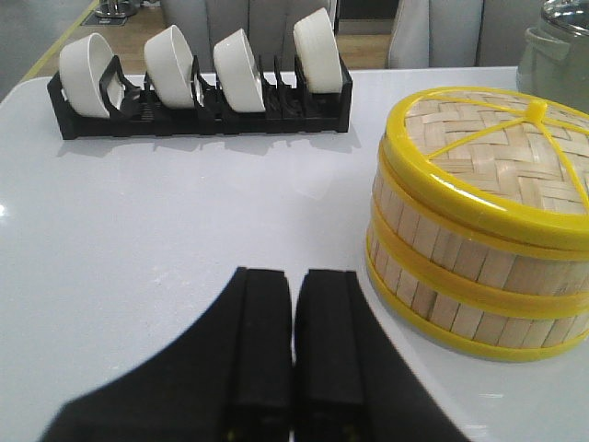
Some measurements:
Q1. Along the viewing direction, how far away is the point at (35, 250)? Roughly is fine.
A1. The camera is 0.46 meters from the point at (35, 250).

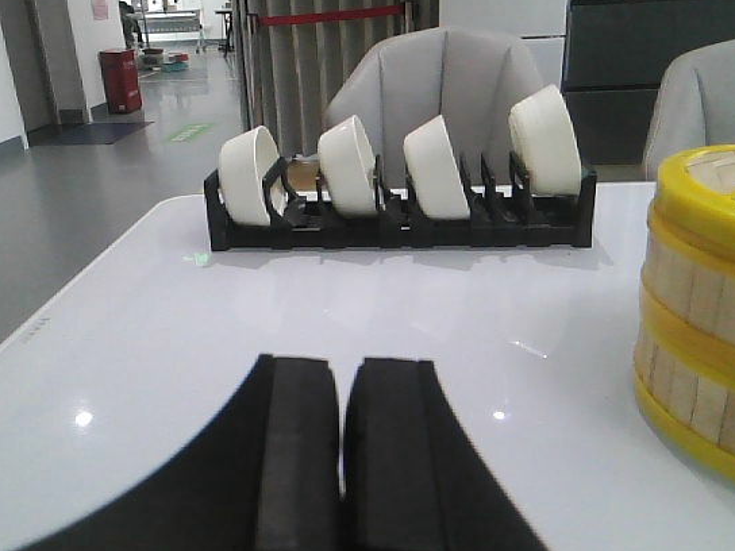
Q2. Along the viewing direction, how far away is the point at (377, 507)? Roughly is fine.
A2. The camera is 0.08 meters from the point at (377, 507).

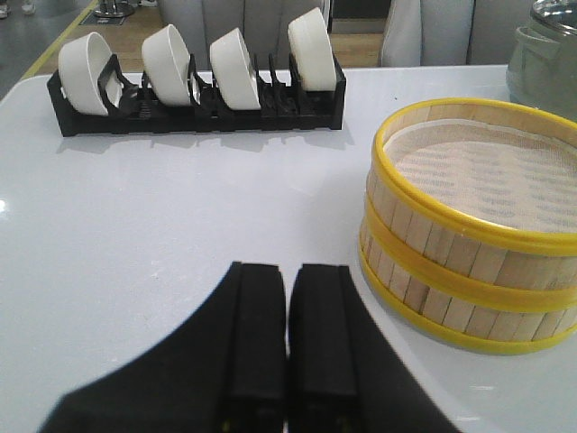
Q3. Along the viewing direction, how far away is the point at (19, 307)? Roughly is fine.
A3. The camera is 0.40 meters from the point at (19, 307).

